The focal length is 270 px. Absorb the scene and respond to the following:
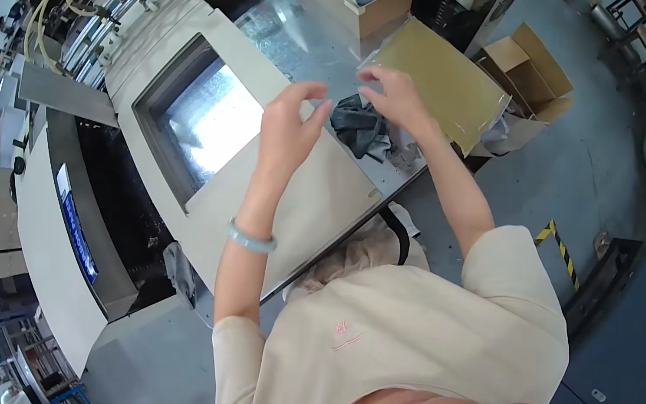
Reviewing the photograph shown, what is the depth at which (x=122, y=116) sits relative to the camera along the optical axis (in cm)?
48.3

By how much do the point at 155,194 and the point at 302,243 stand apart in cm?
32.0

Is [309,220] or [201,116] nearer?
[309,220]

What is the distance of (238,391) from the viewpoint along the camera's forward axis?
0.705ft

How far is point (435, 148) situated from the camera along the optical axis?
0.35m

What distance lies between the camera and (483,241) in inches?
12.27

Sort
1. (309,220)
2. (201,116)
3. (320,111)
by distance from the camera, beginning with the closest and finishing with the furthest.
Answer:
(320,111) → (309,220) → (201,116)

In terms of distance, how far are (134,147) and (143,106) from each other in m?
0.14

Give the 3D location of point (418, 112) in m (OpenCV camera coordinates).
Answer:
(0.132, -0.125, 0.342)

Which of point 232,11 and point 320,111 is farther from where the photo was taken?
point 232,11

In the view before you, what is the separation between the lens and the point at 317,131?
0.31 meters

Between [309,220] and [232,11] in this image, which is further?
[232,11]

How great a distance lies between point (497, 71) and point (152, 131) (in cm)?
103.4

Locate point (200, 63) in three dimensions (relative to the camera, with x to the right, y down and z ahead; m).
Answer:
(-0.319, -0.352, 0.566)

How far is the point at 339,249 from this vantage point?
531 mm

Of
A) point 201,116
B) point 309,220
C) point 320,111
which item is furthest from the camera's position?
point 201,116

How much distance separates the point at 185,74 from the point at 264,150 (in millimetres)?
474

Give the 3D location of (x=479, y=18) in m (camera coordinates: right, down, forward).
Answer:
(0.358, -0.431, 0.433)

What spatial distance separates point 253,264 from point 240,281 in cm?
2.8

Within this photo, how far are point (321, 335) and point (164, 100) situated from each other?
681 millimetres

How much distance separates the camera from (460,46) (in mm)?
535

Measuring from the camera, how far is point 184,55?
498 millimetres

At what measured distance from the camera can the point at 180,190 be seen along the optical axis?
496 mm
